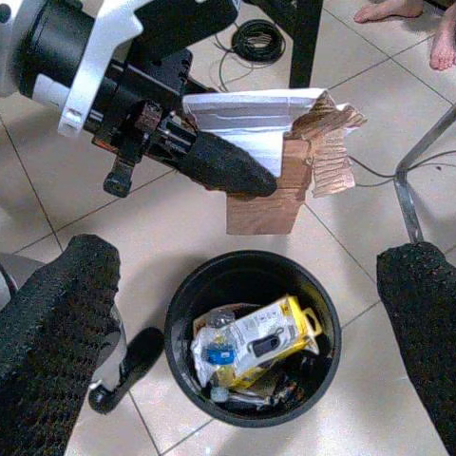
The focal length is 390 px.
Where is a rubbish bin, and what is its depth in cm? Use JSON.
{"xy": [223, 275], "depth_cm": 63.7}
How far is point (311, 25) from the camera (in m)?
0.48
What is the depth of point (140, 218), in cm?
91.7
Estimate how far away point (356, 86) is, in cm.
106.5
